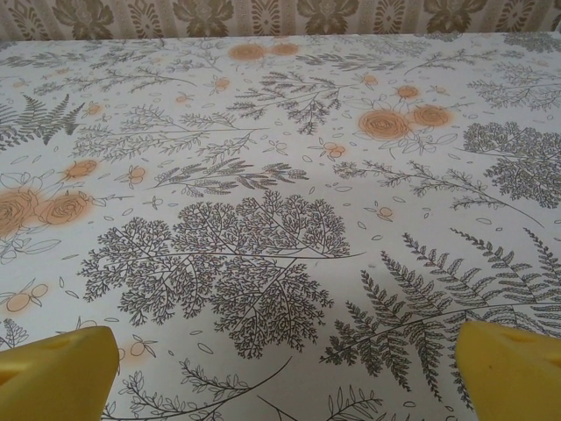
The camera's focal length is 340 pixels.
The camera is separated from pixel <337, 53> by 14 in.
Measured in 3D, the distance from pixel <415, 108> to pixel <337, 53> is 5 in.
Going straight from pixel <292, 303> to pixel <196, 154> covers 6 in.
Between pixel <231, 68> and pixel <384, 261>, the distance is 10 in.
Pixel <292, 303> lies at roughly 7 in from the camera.
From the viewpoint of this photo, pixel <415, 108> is 11 in away.
